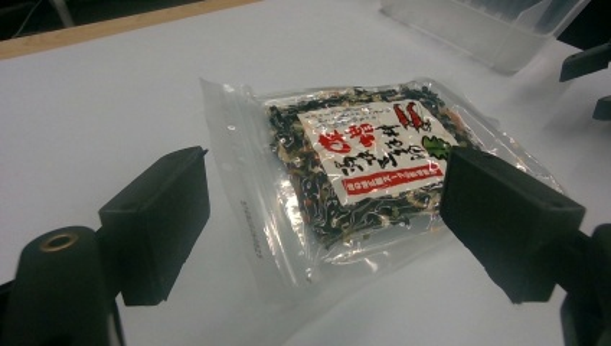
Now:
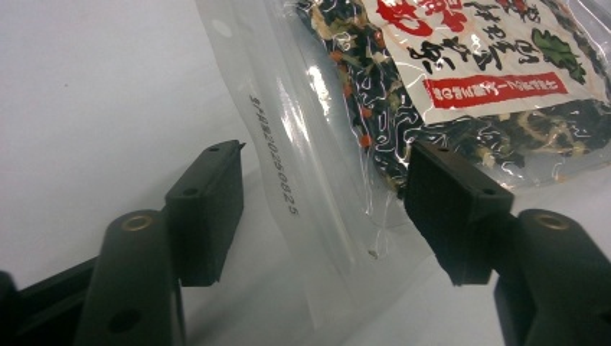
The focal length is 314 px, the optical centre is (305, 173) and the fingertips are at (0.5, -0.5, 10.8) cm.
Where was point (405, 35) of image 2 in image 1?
[333, 154]
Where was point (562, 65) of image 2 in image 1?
[442, 157]
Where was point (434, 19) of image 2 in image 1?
[354, 141]
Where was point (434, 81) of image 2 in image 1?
[349, 179]
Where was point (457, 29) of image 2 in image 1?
[368, 145]
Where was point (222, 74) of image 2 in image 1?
[225, 190]
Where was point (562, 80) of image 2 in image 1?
[440, 167]
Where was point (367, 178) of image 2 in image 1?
[307, 239]
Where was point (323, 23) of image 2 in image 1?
[285, 154]
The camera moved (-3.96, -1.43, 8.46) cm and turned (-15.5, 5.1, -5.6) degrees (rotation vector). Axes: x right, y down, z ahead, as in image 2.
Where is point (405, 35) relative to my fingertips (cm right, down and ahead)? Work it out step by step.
Same point in image 1: (333, 154)
Lens distortion: small
Without the rotation = (333, 154) rotated by (15.5, -5.1, 5.6) degrees = (312, 67)
Disparity in x = 312 − 405 = -93 px
Pixels from centre = 312 − 305 = 7 px
Depth = (focal length × move right − pixels from centre × move ahead) / disparity = (314 × (-3.96) − 7 × 8.46) / (-93) = (-1243.44 − 59.22) / (-93) = -1302.66 / (-93) = 14.0 cm
Right of the camera = (x − centre x) × depth / focal length = (405 − 305) × 14.0 / 314 = 4.5 cm
Down from the camera = (y − centre y) × depth / focal length = (35 − 173) × 14.0 / 314 = -6.2 cm
Offset = (right, down, depth) − fingertips = (4.5, -6.2, 14.0) − (0.5, -0.5, 10.8) = (4.0, -5.7, 3.2) cm
Between the fingers? no
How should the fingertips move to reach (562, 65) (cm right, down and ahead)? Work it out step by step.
Same point in image 1: (442, 157)
Lens distortion: small
Without the rotation = (442, 157) rotated by (15.5, -5.1, 5.6) degrees = (420, 83)
Disparity in x = 420 − 562 = -142 px
Pixels from centre = 420 − 305 = 115 px
Depth = (focal length × move right − pixels from centre × move ahead) / disparity = (314 × (-3.96) − 115 × 8.46) / (-142) = (-1243.44 − 972.9) / (-142) = -2216.34 / (-142) = 15.6 cm
Right of the camera = (x − centre x) × depth / focal length = (562 − 305) × 15.6 / 314 = 12.8 cm
Down from the camera = (y − centre y) × depth / focal length = (65 − 173) × 15.6 / 314 = -5.4 cm
Offset = (right, down, depth) − fingertips = (12.8, -5.4, 15.6) − (0.5, -0.5, 10.8) = (12.3, -4.9, 4.8) cm
Between the fingers? no
